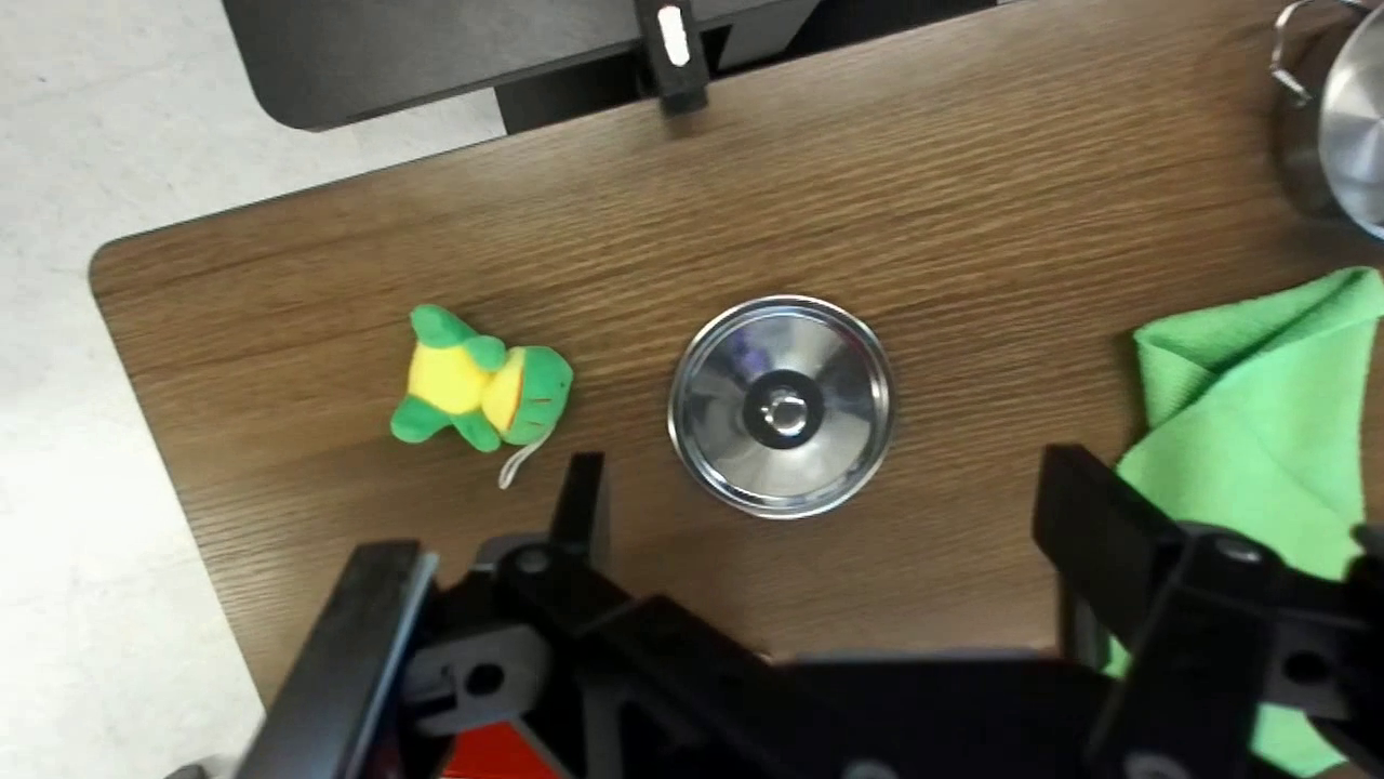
### If you cut out the plush frog and the metal lid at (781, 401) and pasted them in a row reversing their left-to-right order, which would be leftmost, the plush frog or the metal lid?
The metal lid.

### Which way in the image should the metal lid be dragged so it ends up nearer the plush frog, right or left?
Left.

